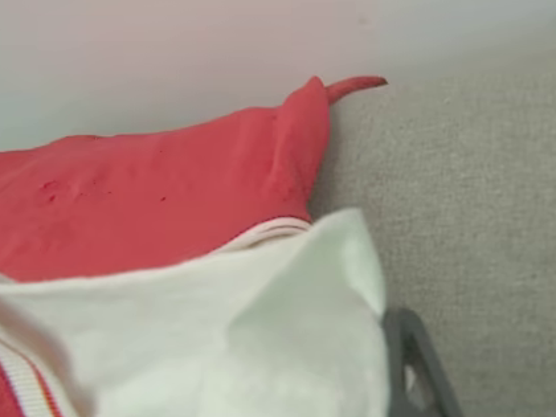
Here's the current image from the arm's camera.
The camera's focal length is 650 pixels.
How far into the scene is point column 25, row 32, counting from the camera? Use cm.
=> ~51.0 centimeters
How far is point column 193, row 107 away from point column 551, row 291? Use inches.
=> ~15.2 inches
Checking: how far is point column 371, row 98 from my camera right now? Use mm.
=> ~296 millimeters
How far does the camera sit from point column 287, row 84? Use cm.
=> ~48.7 centimeters
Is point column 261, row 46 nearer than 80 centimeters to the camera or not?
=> yes
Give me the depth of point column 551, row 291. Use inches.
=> ~7.1 inches
